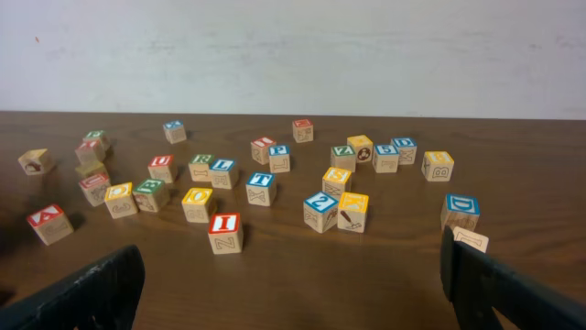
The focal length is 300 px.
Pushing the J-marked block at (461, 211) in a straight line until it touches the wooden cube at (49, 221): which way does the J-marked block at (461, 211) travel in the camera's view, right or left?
Left
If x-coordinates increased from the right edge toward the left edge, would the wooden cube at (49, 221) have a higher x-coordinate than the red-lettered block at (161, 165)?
Yes
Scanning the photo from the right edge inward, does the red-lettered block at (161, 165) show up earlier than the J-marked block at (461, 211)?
No
